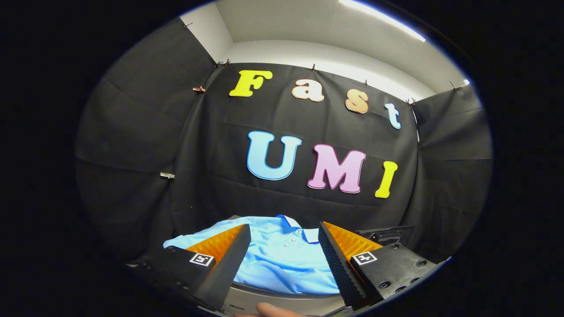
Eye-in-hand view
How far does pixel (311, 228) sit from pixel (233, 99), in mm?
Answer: Approximately 1209 millimeters.
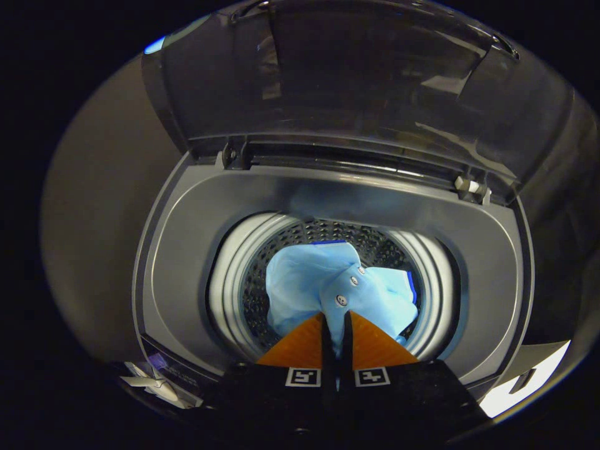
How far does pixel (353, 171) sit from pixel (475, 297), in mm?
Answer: Approximately 190 millimeters.
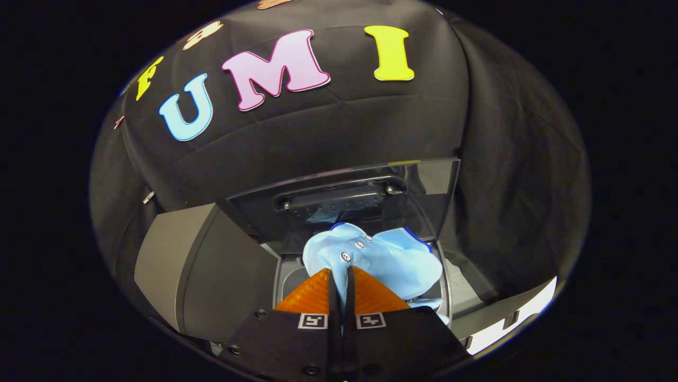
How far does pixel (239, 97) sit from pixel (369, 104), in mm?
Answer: Approximately 521 millimeters.
